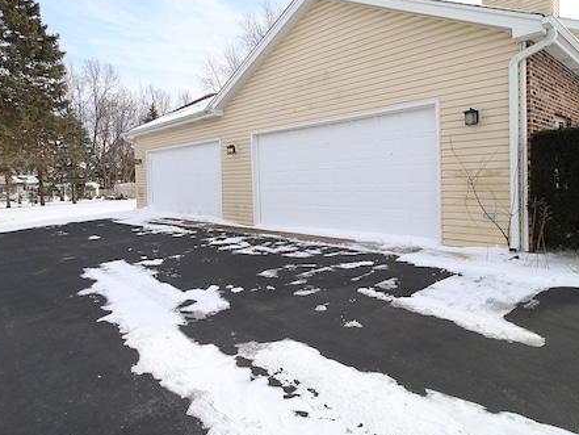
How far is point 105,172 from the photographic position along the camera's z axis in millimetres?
34039

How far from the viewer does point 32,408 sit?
7.12ft

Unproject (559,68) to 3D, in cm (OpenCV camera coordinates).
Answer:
(436, -241, 620)

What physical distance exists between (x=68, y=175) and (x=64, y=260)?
31480mm

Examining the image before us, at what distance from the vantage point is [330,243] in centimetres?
677

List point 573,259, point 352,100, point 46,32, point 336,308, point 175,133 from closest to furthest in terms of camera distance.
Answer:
point 336,308
point 573,259
point 352,100
point 175,133
point 46,32

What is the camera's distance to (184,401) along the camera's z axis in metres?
2.19

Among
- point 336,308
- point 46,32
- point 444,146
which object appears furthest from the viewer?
point 46,32

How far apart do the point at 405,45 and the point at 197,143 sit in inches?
253

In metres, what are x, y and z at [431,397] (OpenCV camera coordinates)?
(0.79, 1.00, 2.21)

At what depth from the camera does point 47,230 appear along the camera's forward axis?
10.0 m

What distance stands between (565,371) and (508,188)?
3.53 meters

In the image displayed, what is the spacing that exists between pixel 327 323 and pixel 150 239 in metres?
5.60

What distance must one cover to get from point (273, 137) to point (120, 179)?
3159 centimetres

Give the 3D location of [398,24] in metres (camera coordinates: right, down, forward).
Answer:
(1.83, -3.26, 6.33)

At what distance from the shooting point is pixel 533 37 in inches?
200

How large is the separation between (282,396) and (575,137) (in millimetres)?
4962

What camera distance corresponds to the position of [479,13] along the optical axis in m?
5.29

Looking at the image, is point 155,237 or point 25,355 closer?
point 25,355

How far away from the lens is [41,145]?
14326 millimetres

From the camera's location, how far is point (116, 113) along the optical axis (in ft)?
108

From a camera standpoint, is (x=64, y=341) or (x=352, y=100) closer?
(x=64, y=341)
